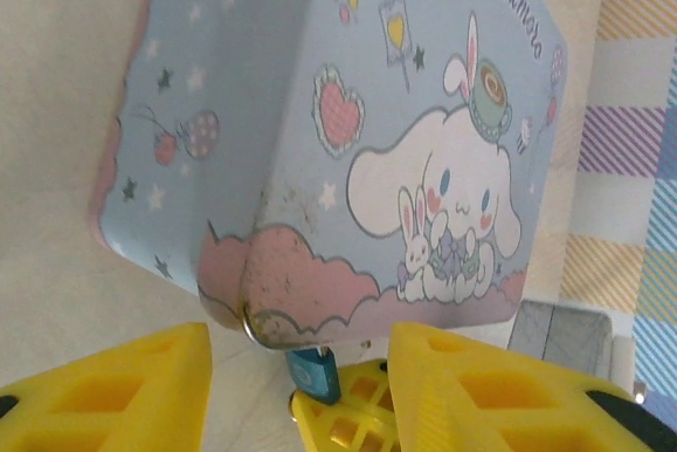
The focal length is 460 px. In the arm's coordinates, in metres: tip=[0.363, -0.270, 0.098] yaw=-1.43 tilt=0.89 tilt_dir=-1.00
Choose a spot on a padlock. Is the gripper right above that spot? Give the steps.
Padlock: at (311, 367)
Going straight down, the gripper lands at: (293, 343)
Error right in the image ≈ 0.061 m
Error up in the image ≈ -0.049 m
Image right, in the arm's axes = (cos(yaw), sin(yaw)) = (cos(-1.43), sin(-1.43)) = (0.140, -0.990)
Image up, in the arm's axes = (-sin(yaw), cos(yaw)) = (0.990, 0.140)
Move = error right · image right + error up · image up = 0.061 · (0.140, -0.990) + (-0.049) · (0.990, 0.140) = (-0.040, -0.067) m
Target = tip + move = (0.363, -0.270) + (-0.040, -0.067) = (0.323, -0.337) m
Distance to move = √((-0.040)² + (-0.067)²) = 0.078 m
Lined up (within 0.02 m)? 0.078 ≥ 0.02, so no
